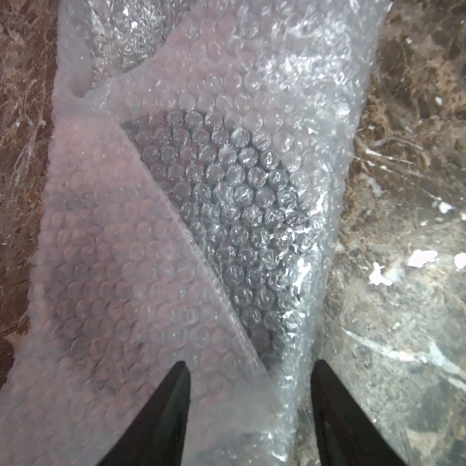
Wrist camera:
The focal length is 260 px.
| remaining TCP advance to the bubble wrap located at (202, 149) | 0.068 m |
| jaw alignment to the bubble wrap located at (202, 149) | Left 0.023 m, up 0.061 m |
